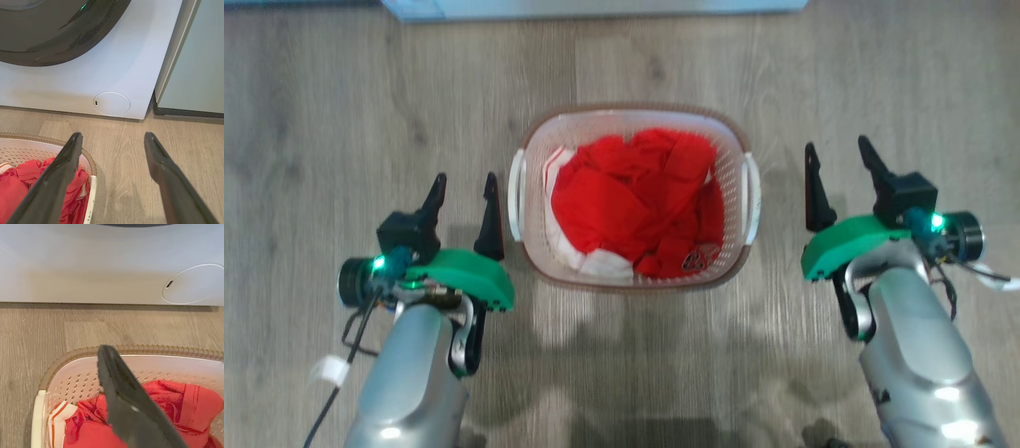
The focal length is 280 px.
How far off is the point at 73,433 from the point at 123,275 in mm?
269

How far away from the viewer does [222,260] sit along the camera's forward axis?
0.498 meters

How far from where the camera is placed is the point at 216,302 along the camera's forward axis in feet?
2.019

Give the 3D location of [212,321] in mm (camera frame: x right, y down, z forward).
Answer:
(208, -32, 643)

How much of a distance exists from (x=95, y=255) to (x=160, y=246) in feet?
0.328

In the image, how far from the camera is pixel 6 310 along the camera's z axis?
516mm

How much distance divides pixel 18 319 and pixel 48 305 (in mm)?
70

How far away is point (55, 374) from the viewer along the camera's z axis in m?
0.317

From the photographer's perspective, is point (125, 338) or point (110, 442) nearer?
point (110, 442)

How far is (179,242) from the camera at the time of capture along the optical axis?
0.440 m

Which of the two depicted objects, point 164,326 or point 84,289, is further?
point 164,326

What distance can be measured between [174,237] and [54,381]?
0.907ft

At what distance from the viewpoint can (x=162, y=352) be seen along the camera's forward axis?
0.369 meters

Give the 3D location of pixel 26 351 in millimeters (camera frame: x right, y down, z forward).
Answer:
(-153, 28, 482)

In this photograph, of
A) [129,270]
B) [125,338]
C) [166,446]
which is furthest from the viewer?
[125,338]

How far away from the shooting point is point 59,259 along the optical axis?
42.3 centimetres

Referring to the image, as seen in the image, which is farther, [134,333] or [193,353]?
[134,333]

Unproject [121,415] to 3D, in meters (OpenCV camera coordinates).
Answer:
(0.002, 0.023, 0.084)

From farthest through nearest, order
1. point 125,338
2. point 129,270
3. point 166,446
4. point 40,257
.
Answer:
point 125,338 → point 129,270 → point 40,257 → point 166,446

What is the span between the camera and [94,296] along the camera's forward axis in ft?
1.715

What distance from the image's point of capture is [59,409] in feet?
1.249

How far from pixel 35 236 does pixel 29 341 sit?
200mm

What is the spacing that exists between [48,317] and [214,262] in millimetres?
307
